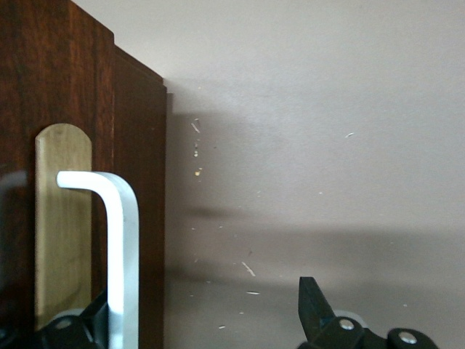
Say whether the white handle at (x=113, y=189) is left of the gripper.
Yes

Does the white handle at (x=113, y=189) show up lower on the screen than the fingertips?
No

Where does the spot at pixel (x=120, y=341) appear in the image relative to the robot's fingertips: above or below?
Below

